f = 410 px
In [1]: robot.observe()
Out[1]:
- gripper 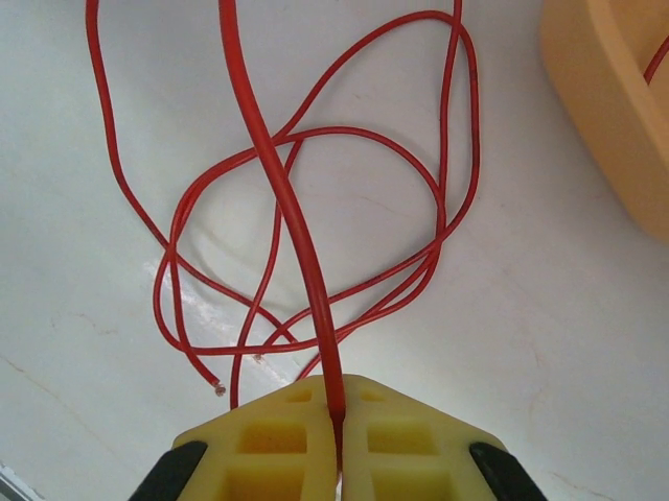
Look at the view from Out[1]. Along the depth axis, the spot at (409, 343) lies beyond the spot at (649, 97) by 8.4 cm.
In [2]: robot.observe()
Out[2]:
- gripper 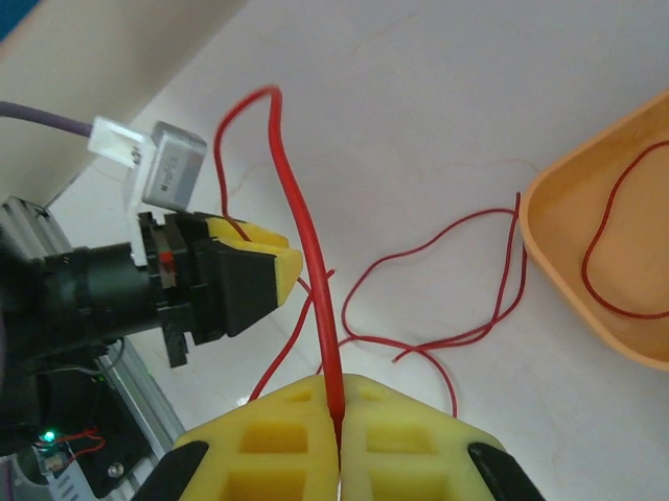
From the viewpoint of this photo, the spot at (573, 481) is 30.2 cm away.
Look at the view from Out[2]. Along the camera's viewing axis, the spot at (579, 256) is 33.8 cm out.
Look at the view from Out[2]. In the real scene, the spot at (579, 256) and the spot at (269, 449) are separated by 34.3 cm, point to point.
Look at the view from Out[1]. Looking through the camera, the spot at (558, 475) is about 20.5 cm away.
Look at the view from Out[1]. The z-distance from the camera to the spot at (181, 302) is 20.6 cm.
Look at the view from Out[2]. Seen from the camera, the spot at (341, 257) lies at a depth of 40.1 cm.
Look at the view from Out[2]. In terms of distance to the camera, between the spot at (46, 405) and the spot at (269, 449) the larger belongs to the spot at (46, 405).
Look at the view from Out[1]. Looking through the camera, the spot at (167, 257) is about 20.1 cm away.
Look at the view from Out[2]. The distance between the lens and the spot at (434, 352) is 35.4 cm.
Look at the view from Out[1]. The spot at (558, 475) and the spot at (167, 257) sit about 22.3 cm from each other.
